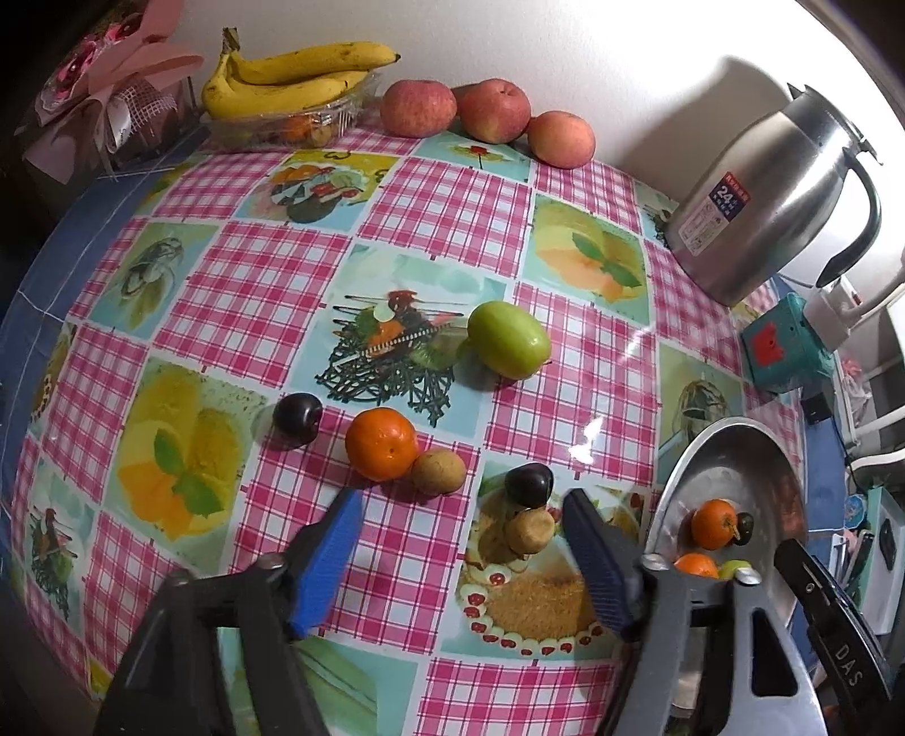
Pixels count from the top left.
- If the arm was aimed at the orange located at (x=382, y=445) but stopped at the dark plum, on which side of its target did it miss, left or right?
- right
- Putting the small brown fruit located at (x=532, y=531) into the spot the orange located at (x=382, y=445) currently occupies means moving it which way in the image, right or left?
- left
